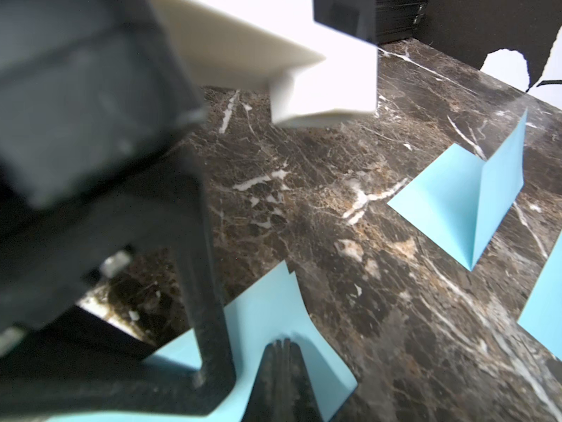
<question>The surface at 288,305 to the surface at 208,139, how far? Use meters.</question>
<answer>That's roughly 0.126 meters.</answer>
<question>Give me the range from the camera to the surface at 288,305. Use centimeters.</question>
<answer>About 11.1 centimeters from the camera.</answer>
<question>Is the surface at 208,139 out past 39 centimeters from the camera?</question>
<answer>No.</answer>
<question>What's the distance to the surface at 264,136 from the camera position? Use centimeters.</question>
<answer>Maybe 18.6 centimeters.</answer>
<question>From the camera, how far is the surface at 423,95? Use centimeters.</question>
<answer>I'd say 27.1 centimeters.</answer>
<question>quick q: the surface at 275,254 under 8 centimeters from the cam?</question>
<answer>No.</answer>
